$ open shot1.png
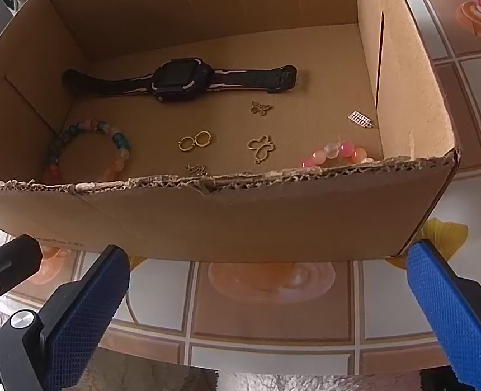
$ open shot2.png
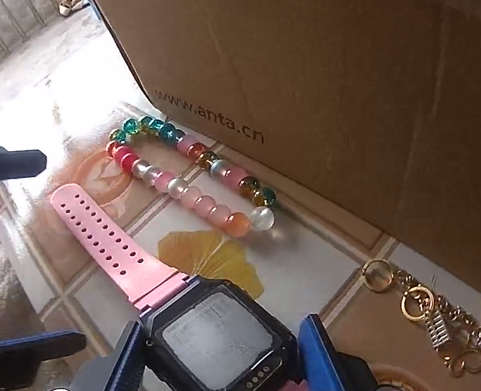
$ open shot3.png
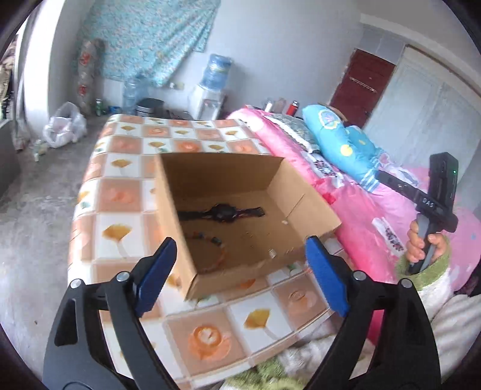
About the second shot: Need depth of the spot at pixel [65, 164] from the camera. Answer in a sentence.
Measured from the camera, the spot at pixel [65, 164] is 225 millimeters away.
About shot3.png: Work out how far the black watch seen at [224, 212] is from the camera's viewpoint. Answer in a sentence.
The camera sees the black watch seen at [224, 212] at a depth of 362 millimeters.
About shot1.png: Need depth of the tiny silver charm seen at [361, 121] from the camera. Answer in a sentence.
The estimated depth of the tiny silver charm seen at [361, 121] from the camera is 229 millimeters.
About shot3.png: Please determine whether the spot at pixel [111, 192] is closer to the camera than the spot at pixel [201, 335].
nope
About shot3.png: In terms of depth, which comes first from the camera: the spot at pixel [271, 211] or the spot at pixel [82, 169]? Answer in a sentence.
Of the spot at pixel [271, 211] and the spot at pixel [82, 169], the one in front from the camera's view is the spot at pixel [271, 211].
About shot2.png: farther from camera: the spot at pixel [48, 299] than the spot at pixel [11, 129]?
nope
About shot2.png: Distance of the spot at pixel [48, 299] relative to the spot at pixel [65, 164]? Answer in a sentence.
The estimated distance from the spot at pixel [48, 299] to the spot at pixel [65, 164] is 97 millimeters.
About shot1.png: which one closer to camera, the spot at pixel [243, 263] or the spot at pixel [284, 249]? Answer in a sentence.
Out of the spot at pixel [243, 263] and the spot at pixel [284, 249], closest to the camera is the spot at pixel [284, 249].
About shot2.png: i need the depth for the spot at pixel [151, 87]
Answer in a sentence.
The spot at pixel [151, 87] is at a depth of 208 millimeters.
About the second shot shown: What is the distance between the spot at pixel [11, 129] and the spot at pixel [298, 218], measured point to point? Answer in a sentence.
From the spot at pixel [11, 129] to the spot at pixel [298, 218] it is 266 millimeters.
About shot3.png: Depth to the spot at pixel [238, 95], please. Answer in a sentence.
From where the picture was taken, the spot at pixel [238, 95] is about 2074 millimeters away.
